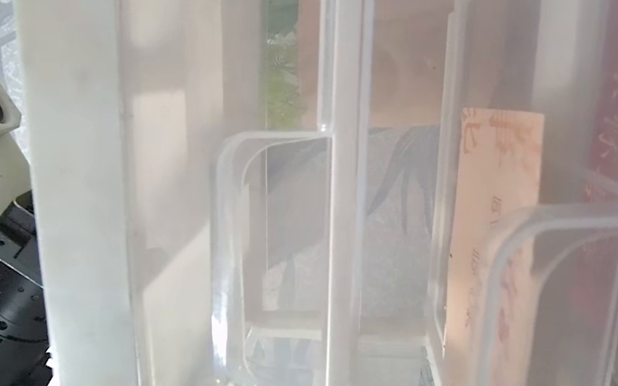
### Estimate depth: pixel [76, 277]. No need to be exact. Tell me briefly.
I'd estimate 15 centimeters.

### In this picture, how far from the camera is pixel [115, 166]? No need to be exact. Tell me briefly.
Roughly 14 centimeters from the viewpoint.

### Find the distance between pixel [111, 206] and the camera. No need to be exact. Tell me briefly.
It's about 14 centimeters away.

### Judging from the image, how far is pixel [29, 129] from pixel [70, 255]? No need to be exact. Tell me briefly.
Around 4 centimeters, point to point.

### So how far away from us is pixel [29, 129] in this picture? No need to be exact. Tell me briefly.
The camera is 14 centimeters from pixel [29, 129].

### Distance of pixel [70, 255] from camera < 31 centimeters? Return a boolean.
true

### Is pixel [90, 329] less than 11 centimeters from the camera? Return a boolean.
false

